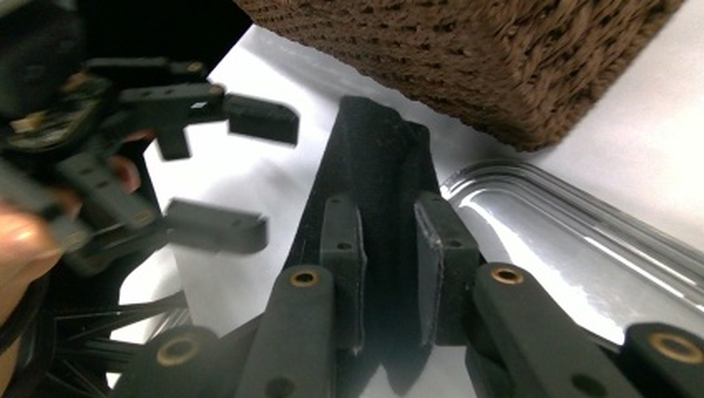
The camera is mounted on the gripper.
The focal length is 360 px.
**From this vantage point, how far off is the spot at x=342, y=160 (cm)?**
11.1

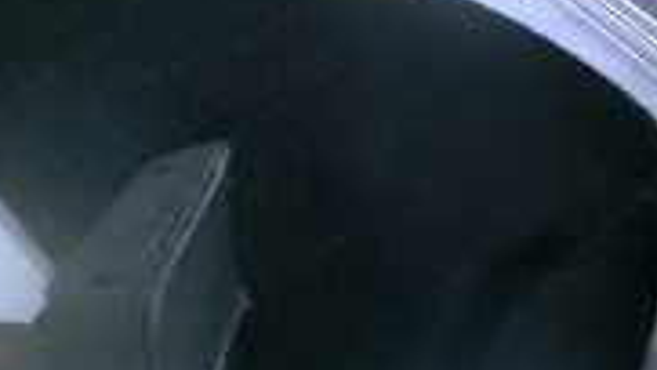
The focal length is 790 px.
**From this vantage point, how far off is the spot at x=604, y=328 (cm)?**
9.4

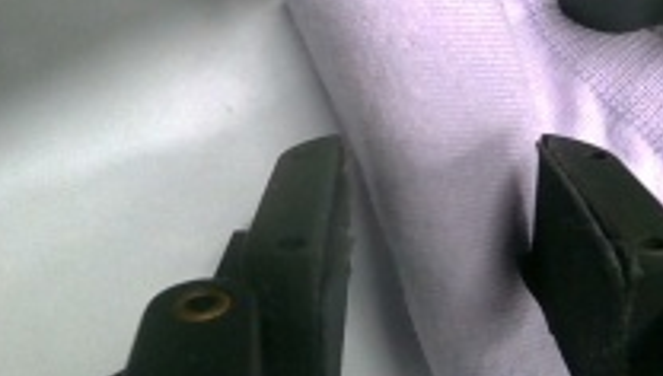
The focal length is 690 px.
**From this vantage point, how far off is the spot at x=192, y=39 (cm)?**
11.6

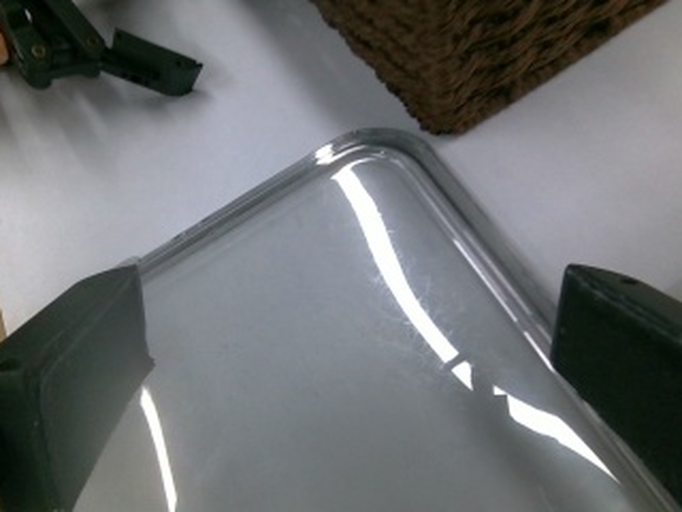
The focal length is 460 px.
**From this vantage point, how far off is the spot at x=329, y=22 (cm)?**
21.8

